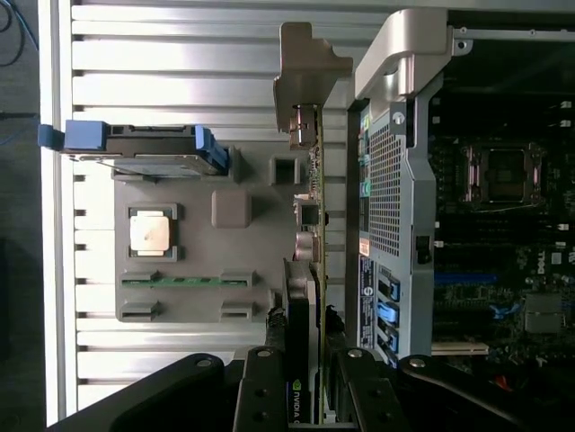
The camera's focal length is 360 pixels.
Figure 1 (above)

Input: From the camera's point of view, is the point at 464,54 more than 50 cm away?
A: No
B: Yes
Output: A
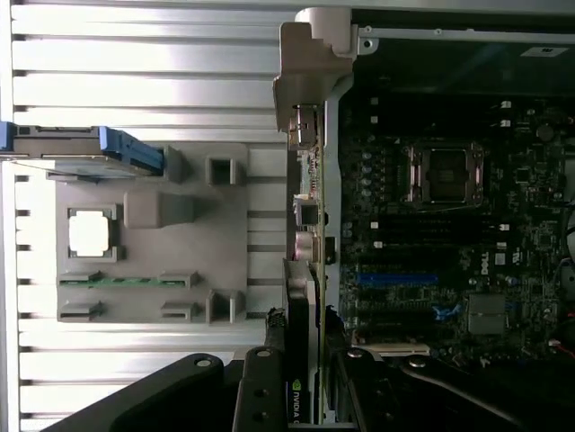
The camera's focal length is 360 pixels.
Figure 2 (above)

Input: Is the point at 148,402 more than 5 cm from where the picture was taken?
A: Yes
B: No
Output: A
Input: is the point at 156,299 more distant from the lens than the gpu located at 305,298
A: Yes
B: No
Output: A
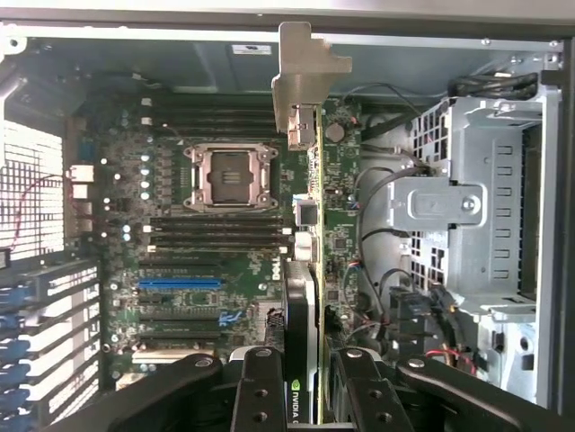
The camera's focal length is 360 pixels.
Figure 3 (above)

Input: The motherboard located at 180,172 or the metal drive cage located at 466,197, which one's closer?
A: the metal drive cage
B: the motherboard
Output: A
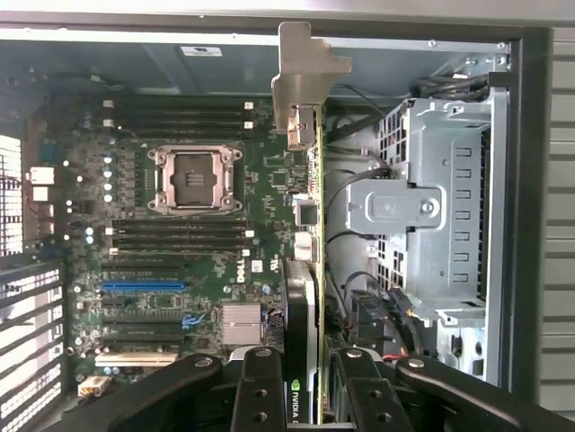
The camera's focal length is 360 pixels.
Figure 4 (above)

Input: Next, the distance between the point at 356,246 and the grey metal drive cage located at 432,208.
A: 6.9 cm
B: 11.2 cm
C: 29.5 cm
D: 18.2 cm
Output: B
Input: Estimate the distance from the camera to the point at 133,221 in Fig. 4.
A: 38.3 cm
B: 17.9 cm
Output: A
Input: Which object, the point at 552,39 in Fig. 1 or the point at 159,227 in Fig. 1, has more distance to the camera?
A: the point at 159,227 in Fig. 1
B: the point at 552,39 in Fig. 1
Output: A
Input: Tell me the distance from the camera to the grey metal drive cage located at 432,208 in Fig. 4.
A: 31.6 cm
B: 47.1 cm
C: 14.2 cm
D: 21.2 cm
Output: A
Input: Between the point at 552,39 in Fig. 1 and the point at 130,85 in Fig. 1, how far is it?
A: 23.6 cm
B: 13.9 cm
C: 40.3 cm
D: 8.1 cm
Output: C
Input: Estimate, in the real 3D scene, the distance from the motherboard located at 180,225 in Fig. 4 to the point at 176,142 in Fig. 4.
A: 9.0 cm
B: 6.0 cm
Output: A
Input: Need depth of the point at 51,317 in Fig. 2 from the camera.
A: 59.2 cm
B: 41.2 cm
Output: B
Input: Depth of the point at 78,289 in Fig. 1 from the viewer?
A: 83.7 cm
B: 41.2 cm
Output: B
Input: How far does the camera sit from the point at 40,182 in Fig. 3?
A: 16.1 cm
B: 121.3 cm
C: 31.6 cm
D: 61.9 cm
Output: C
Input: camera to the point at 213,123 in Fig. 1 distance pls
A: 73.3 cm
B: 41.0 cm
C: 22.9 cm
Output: B
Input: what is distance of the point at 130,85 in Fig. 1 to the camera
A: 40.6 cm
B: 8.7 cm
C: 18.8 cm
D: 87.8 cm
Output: A
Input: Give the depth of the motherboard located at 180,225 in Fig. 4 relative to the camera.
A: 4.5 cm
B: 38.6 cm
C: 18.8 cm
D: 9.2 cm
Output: B
